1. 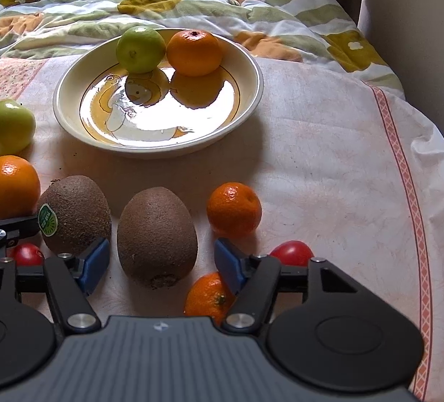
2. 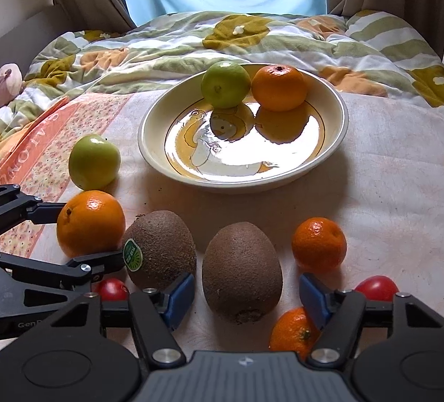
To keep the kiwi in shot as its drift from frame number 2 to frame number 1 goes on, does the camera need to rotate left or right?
left

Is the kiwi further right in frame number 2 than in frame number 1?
yes

